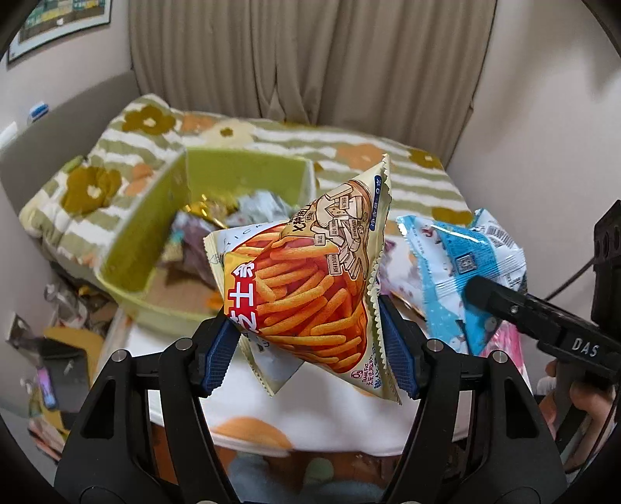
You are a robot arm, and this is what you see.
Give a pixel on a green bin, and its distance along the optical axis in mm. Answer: (155, 240), 341 millimetres
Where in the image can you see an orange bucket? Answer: This photo doesn't show any orange bucket.
